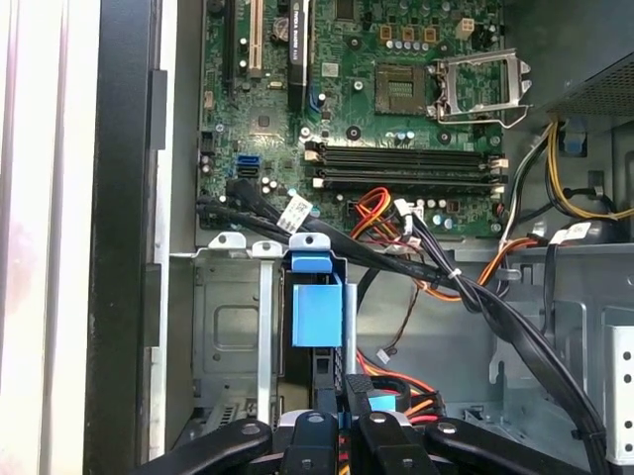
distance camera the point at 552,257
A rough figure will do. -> 10in
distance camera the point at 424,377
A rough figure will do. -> 13in
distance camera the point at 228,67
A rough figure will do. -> 12in
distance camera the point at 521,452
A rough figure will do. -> 4in
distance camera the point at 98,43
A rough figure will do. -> 6in
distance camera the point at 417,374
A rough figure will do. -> 13in
